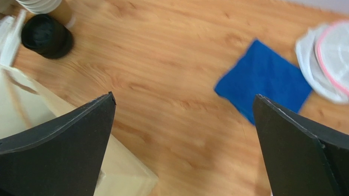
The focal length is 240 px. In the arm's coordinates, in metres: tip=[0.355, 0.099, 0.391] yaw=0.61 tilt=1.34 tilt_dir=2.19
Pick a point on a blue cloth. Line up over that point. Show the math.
Blue cloth: pixel (263, 78)
Going straight down, the gripper lands at: (199, 161)
Offset right in the picture ~ 0.142 m
Offset up in the picture ~ 0.159 m
Picture right, in the arm's axes = (cos(yaw), sin(yaw)) = (cos(0.61), sin(0.61)) = (0.820, 0.573)
Picture up, in the arm's axes = (-sin(yaw), cos(yaw)) = (-0.573, 0.820)
Move = offset right * picture right + offset up * picture up = 0.142 * (0.820, 0.573) + 0.159 * (-0.573, 0.820) = (0.025, 0.212) m
Goal = tip + move = (0.355, 0.099) + (0.025, 0.212) = (0.380, 0.311) m
Distance to move = sqrt(0.025**2 + 0.212**2) = 0.213 m
Already lined up (within 0.02 m)? 0.213 >= 0.02, so no
